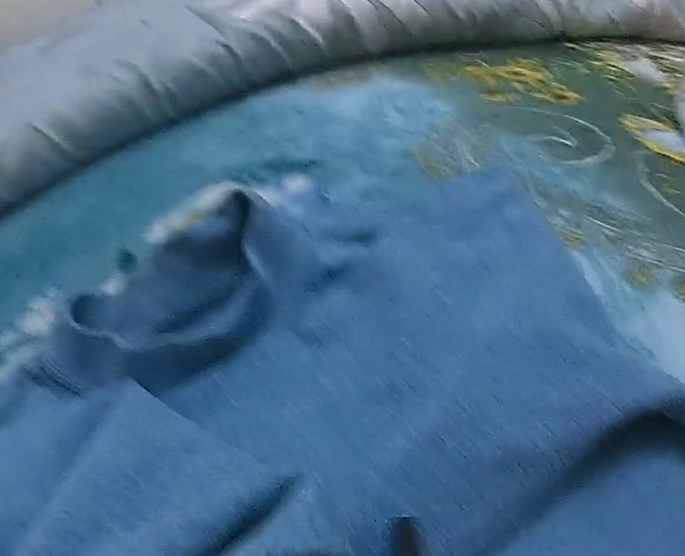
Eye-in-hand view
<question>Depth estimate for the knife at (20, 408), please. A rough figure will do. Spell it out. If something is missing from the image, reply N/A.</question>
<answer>N/A</answer>
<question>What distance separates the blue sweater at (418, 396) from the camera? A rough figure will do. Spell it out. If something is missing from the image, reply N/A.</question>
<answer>Six inches.</answer>
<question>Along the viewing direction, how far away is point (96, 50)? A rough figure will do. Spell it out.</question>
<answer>Seventeen inches.</answer>
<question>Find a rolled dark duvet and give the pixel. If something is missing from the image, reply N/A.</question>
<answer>N/A</answer>
